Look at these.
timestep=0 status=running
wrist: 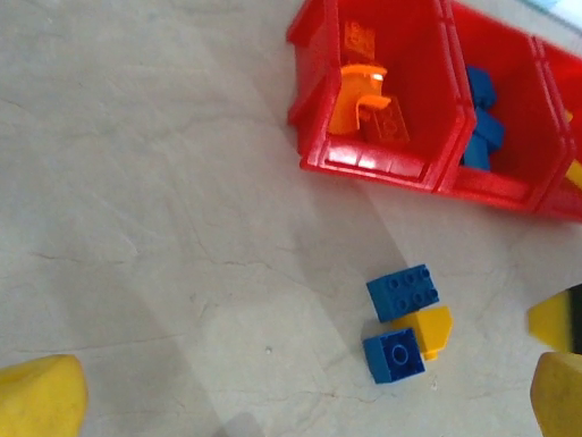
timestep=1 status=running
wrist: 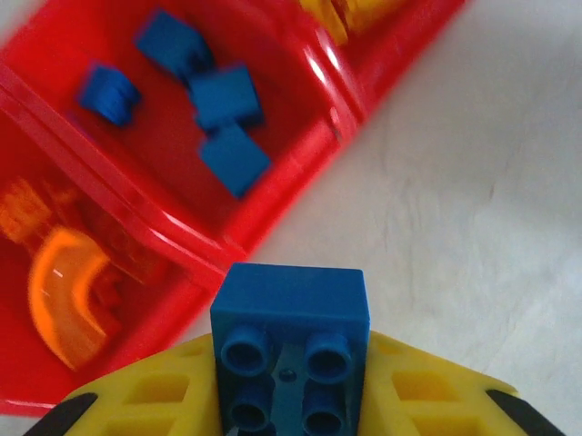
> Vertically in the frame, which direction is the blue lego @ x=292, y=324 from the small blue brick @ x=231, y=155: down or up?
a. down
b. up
a
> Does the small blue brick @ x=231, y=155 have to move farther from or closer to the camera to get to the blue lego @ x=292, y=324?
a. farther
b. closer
b
